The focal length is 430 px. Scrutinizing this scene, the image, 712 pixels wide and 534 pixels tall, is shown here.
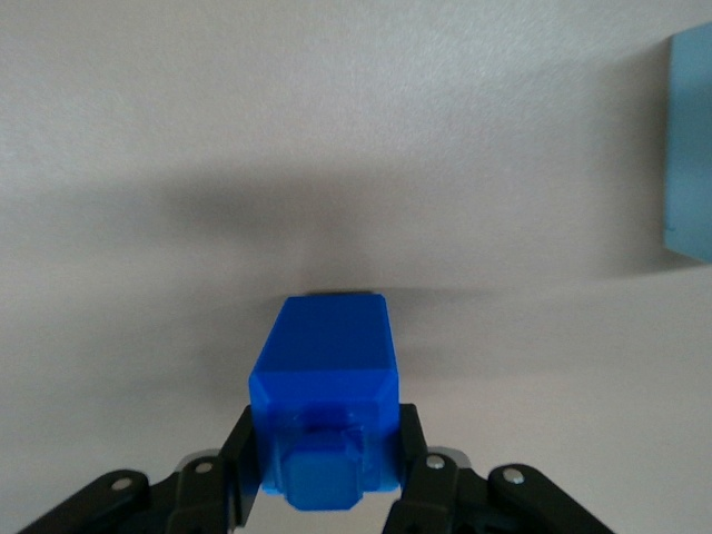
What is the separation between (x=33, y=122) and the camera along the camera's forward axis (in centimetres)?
18.0

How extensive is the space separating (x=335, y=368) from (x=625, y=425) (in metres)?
0.184

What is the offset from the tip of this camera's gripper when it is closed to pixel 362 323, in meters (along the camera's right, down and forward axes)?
(0.010, -0.032, 0.010)

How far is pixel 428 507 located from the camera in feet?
0.272

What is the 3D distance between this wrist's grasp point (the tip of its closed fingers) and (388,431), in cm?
3.1

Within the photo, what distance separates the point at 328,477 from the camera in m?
0.121

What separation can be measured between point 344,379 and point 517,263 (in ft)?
0.362

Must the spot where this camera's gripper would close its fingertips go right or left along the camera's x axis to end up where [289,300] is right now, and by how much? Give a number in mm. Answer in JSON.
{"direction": "left", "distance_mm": 22}

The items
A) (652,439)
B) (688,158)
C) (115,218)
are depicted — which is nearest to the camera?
(688,158)

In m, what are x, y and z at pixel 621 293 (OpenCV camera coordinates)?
(0.125, 0.012, 0.204)

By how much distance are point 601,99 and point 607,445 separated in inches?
7.02

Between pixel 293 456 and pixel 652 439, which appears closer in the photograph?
pixel 293 456

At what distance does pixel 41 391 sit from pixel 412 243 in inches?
7.97

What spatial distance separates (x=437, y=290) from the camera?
20.3cm

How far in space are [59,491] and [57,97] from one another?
0.683 feet

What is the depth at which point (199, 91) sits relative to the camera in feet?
0.581

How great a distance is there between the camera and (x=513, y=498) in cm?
9.1

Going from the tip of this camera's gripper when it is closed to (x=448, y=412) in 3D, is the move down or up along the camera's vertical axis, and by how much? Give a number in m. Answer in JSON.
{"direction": "down", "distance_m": 0.022}

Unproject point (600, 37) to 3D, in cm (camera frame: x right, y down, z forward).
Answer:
(9.7, -9.4, 17.2)

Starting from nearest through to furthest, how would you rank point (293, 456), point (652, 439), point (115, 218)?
point (293, 456) → point (115, 218) → point (652, 439)

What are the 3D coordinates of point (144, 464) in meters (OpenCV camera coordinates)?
(-0.118, 0.107, 0.231)

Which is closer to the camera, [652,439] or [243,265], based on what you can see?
[243,265]

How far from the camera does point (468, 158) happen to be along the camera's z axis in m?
0.186

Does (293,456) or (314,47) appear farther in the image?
(314,47)

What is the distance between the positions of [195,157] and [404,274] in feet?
0.349

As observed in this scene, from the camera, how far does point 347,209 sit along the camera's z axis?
0.192 m

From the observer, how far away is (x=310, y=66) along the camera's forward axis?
17.5cm
